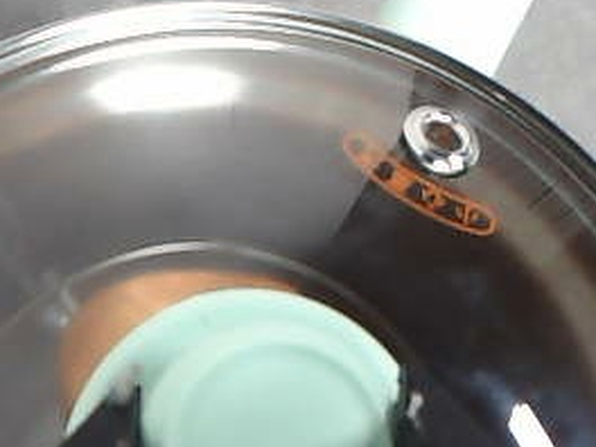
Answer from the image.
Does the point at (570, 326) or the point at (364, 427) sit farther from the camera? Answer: the point at (570, 326)
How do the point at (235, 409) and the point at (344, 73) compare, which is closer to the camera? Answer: the point at (235, 409)
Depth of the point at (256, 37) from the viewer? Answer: 6.9 inches
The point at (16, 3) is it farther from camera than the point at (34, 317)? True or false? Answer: true
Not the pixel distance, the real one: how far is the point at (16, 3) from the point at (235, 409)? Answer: 9.9 inches
